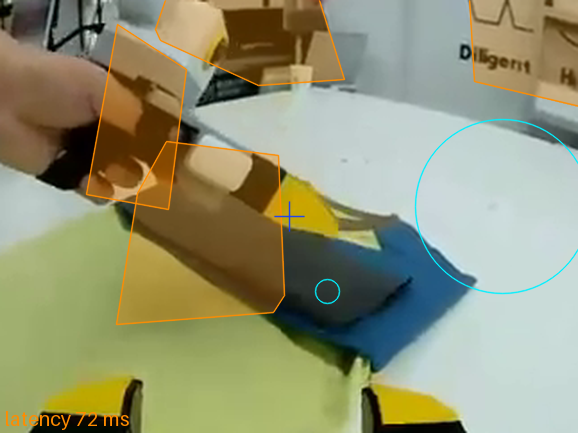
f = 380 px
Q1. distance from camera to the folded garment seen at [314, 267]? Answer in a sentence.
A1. From the viewpoint of this photo, the folded garment seen at [314, 267] is 31.3 cm away.

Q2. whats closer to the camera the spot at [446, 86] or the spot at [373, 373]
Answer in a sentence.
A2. The spot at [446, 86] and the spot at [373, 373] differ in depth, and the closer of them is the spot at [373, 373].

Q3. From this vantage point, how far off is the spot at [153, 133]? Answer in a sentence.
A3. The estimated depth of the spot at [153, 133] from the camera is 19.1 cm.

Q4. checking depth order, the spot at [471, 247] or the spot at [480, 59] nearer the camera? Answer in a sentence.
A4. When the spot at [471, 247] and the spot at [480, 59] are compared by distance to the camera, the closer is the spot at [471, 247].

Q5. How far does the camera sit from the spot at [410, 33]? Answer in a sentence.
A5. The spot at [410, 33] has a depth from the camera of 242.7 cm.

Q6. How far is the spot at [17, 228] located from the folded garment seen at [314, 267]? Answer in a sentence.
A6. The distance separating the spot at [17, 228] and the folded garment seen at [314, 267] is roughly 33.2 cm.

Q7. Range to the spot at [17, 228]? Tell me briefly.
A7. The spot at [17, 228] sits 35.1 cm from the camera.

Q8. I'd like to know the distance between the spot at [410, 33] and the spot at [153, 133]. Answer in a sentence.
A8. The 3D distance between the spot at [410, 33] and the spot at [153, 133] comes to 275.4 cm.

